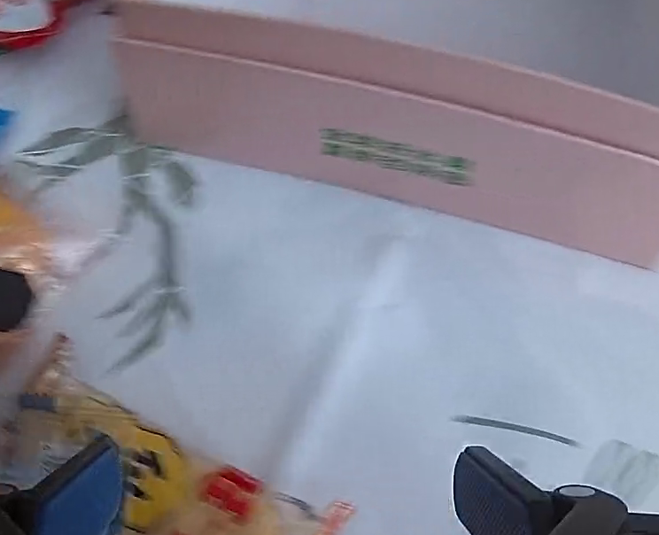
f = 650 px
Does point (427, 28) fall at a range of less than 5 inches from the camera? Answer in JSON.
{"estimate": false}
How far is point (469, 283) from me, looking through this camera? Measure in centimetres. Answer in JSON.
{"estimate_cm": 21.1}
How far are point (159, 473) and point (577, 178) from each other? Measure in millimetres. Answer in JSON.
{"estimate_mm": 148}
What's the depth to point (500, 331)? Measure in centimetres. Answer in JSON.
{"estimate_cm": 20.2}
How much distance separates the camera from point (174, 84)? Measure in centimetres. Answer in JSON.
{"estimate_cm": 21.2}
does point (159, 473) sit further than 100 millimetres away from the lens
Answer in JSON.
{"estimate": true}
